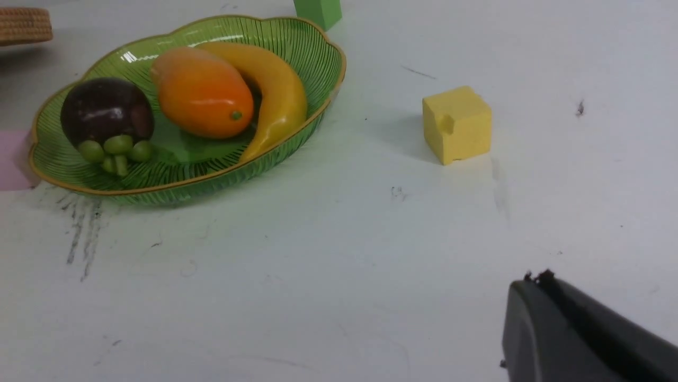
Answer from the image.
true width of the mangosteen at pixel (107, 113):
6.1 cm
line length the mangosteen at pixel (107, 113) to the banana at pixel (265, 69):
11.9 cm
